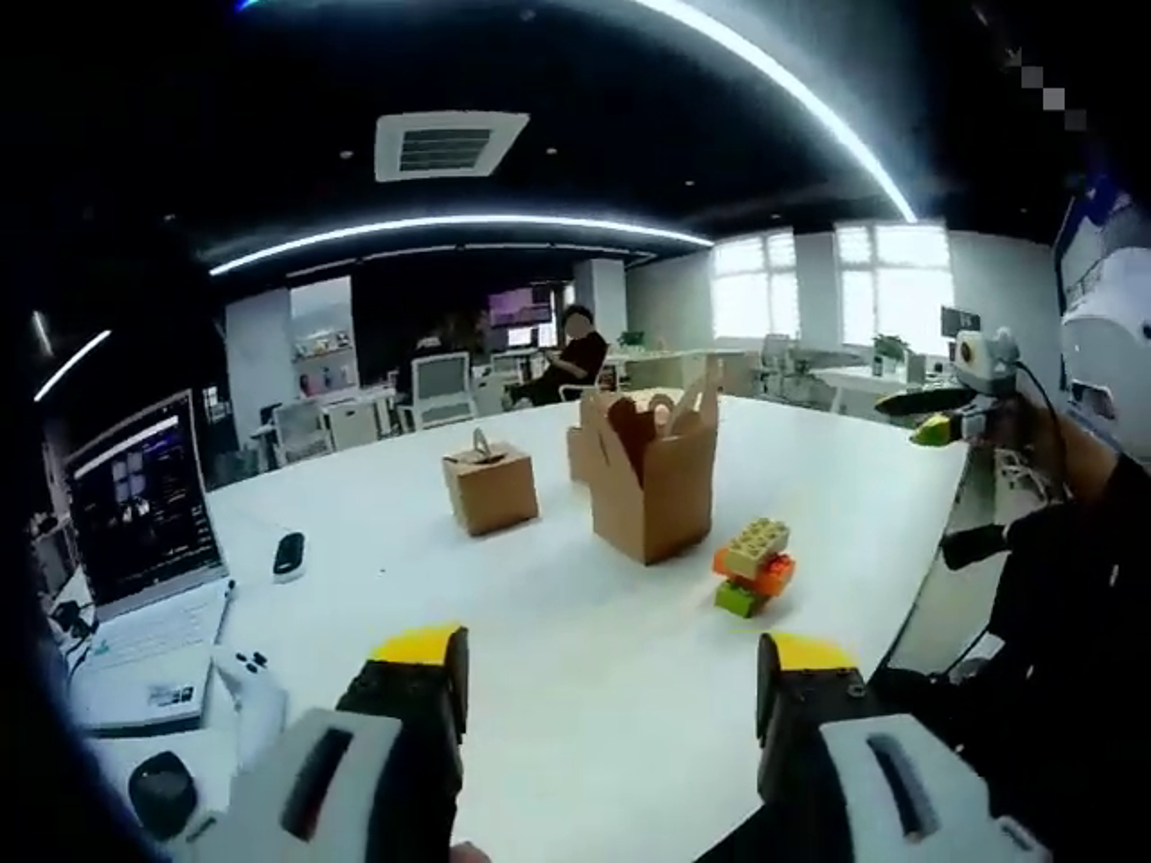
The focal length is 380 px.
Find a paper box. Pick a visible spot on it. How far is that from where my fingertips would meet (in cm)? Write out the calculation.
Where the fingertips would meet: pixel (595, 606), depth ≈ 12.4 cm
Paper box: pixel (650, 468), depth ≈ 32.9 cm
Ahead = object depth − fingertip depth = 32.9 − 12.4 = 20.5 cm
Right of the fingertips ≈ 4.4 cm
Down from the fingertips ≈ -4.4 cm
Straight-line distance = √(ahead² + right² + down²) = √(20.5² + 4.4² + (-4.4)²) = 21.4 cm
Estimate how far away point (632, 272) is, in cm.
627.8
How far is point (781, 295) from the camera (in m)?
4.402
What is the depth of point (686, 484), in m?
0.363
